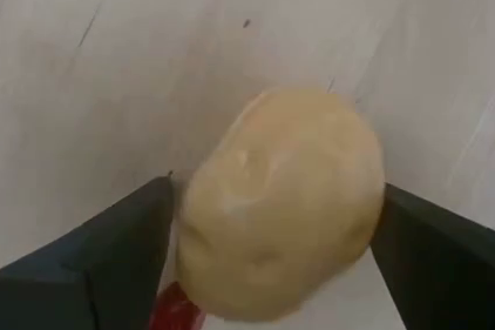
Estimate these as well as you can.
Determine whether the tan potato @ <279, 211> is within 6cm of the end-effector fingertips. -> yes
